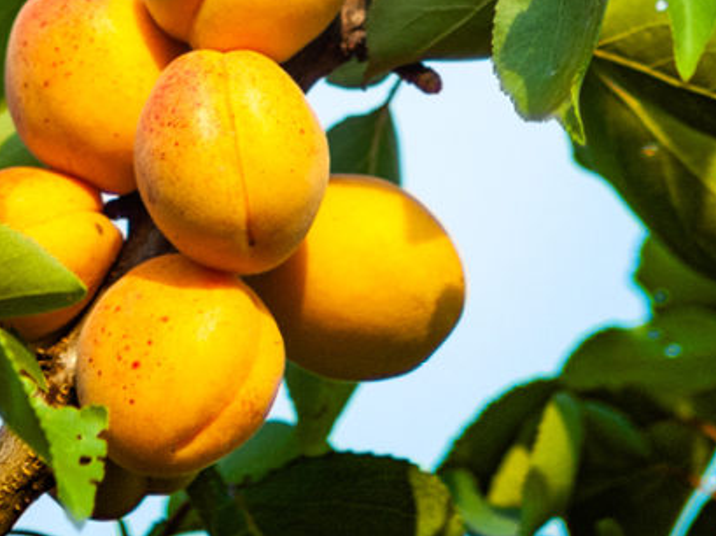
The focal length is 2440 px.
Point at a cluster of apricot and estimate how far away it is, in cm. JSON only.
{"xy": [219, 156], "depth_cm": 49.0}
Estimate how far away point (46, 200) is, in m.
0.521
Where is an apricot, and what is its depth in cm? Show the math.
Pixel: (230, 160)
Edges: (205, 51), (256, 270)
Size in pixels = sqrt((256 - 205)^2 + (270 - 51)^2) = 225 px
Physical size: about 4.6 cm
Depth = focal length * physical size / size in pixels = 2440 * 4.6 / 225 = 49.9 cm
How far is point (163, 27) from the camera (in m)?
0.537
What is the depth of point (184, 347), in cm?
48.9
